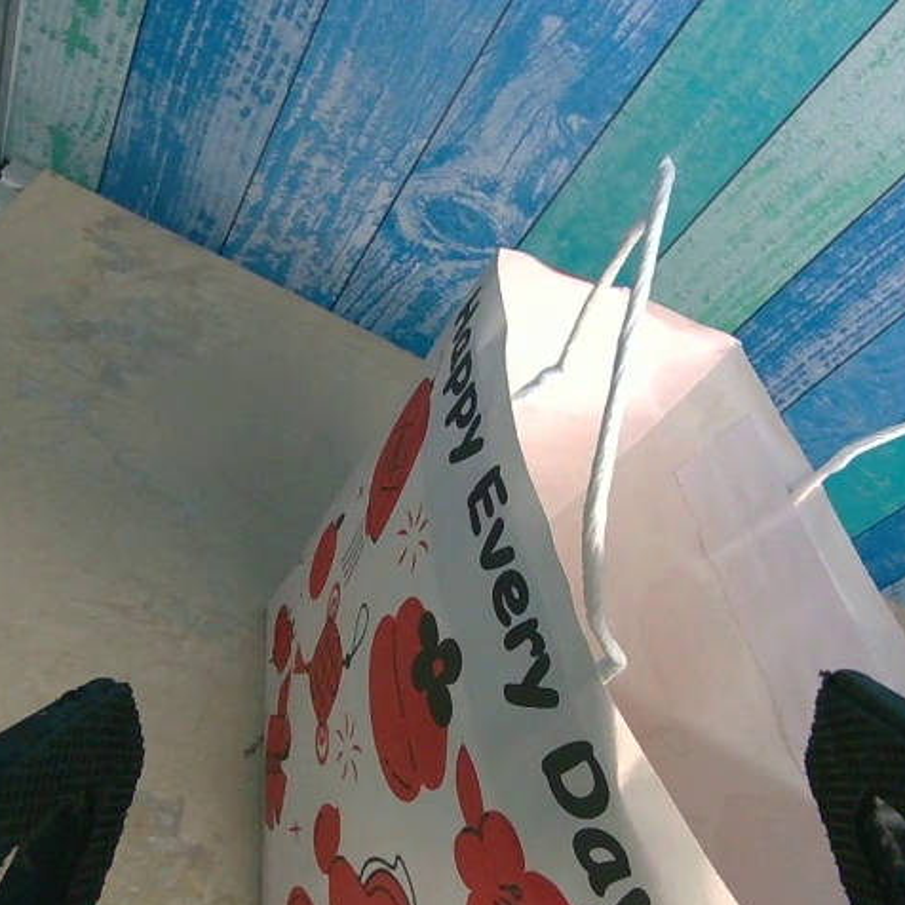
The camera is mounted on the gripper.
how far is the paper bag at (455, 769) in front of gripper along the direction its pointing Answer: around 6.6 cm
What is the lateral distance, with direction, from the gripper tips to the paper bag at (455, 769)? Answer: left 0.5 cm
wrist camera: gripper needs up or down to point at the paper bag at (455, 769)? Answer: down
